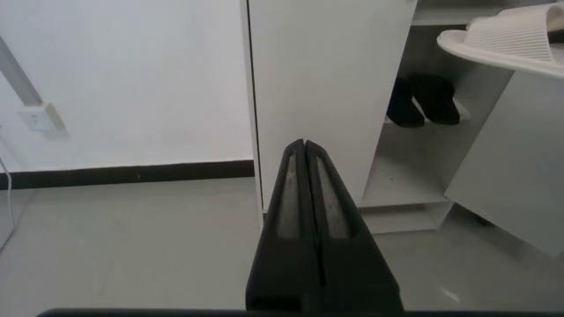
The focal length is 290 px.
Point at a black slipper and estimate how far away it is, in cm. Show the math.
Position in the image: (432, 87)
Opposite edges: (419, 103), (453, 96)
Size in pixels = √((453 − 419)² + (103 − 96)²) = 35 px
Real size ≈ 8.0 cm
Depth = focal length × real size ÷ size in pixels = 290 × 8.0 ÷ 35 = 66.3 cm
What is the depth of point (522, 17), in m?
0.273
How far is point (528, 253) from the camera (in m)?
0.758
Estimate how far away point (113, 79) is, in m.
0.700
